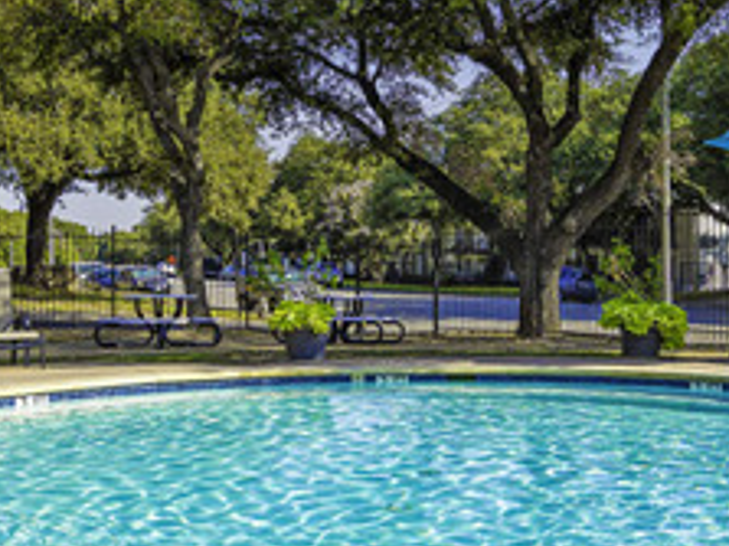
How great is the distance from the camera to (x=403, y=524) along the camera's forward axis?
7.63 m

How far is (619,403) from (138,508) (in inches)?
250

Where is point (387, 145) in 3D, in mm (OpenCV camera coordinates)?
(453, -2317, 22089)

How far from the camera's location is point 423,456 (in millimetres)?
9878

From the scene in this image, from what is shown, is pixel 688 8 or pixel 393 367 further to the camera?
pixel 688 8

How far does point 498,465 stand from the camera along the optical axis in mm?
9454

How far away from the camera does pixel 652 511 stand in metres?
7.76

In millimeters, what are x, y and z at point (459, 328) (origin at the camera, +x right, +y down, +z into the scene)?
(1858, 1069, 23238)

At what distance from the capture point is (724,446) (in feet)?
33.2

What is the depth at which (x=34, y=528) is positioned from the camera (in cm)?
757

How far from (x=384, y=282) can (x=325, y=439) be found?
49.7 metres

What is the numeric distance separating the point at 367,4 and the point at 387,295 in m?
25.3

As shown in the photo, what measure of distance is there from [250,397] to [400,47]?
9.47 meters

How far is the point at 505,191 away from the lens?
49.2 meters

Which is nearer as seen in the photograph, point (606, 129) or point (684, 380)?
point (684, 380)

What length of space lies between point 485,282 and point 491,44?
3683 centimetres

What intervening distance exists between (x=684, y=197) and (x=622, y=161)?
2170 centimetres

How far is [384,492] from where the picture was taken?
337 inches

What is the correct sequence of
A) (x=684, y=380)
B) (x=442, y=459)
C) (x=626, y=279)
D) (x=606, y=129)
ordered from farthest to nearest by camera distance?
(x=606, y=129) > (x=626, y=279) > (x=684, y=380) > (x=442, y=459)

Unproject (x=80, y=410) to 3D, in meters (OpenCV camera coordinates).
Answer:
(-2.77, 1.35, 12.14)

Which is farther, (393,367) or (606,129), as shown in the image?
(606,129)

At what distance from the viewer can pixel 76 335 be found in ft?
67.4

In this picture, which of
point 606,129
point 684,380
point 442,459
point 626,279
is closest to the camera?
point 442,459
